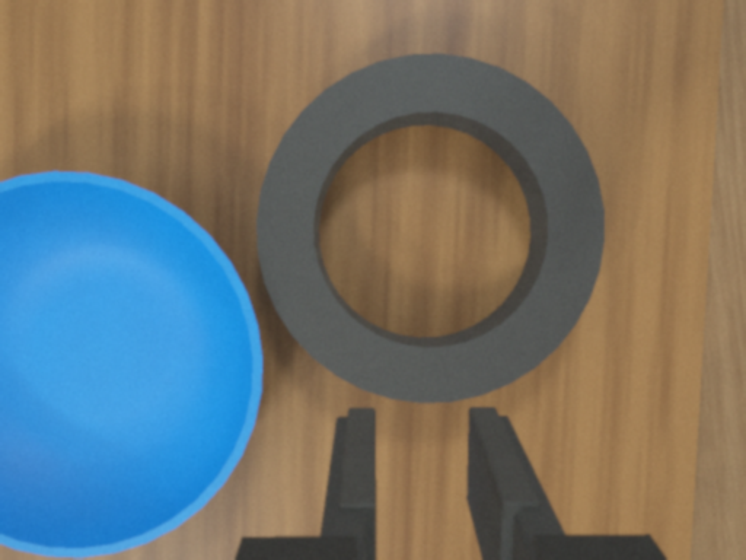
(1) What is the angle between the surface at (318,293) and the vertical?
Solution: 90 degrees.
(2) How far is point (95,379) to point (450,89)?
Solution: 0.159 m.
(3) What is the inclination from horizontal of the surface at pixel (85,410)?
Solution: 0 degrees.
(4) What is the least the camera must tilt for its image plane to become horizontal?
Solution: 3 degrees.
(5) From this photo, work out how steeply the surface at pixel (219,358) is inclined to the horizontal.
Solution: 38 degrees.
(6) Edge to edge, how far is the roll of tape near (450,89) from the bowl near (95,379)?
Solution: 0.007 m.
